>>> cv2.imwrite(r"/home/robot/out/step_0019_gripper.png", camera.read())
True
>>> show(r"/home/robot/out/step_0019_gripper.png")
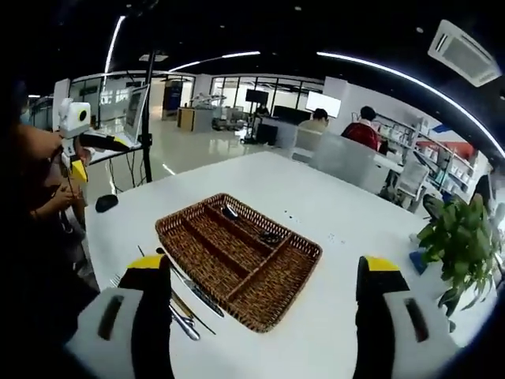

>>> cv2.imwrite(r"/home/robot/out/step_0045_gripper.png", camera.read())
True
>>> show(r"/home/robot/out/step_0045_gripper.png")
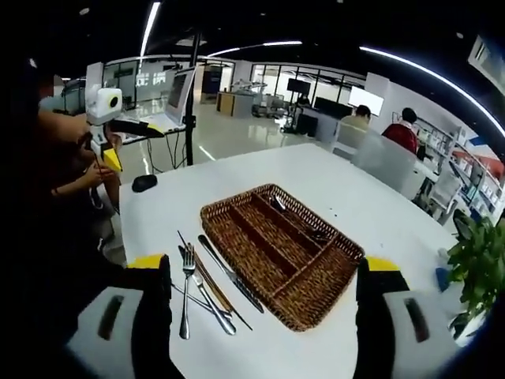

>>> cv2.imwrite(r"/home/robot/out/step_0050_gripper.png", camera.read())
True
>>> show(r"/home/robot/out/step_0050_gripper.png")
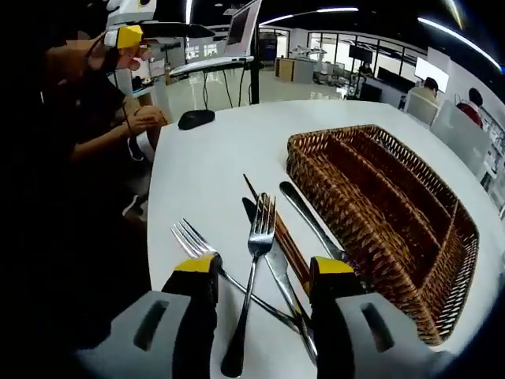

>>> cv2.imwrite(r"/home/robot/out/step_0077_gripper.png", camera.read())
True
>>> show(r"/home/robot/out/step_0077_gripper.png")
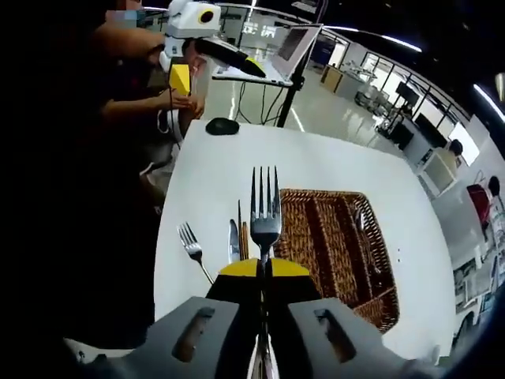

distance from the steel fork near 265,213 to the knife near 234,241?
18.2 centimeters
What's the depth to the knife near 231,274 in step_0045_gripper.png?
30.4 centimeters
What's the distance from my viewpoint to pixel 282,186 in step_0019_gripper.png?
76.6 centimeters
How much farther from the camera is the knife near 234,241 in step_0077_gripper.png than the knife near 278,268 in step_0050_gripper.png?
13.7 centimeters
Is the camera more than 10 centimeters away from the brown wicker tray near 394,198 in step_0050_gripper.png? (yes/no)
yes
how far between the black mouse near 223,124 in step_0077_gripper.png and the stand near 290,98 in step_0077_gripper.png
39.5 centimeters
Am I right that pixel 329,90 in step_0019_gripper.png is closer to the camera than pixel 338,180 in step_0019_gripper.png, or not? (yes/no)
no
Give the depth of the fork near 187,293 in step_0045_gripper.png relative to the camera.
24.6 centimeters
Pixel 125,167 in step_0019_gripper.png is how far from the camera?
227.4 centimeters
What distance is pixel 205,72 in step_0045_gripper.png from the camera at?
563.7 centimeters
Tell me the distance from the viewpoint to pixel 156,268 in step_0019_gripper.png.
6.8 centimeters
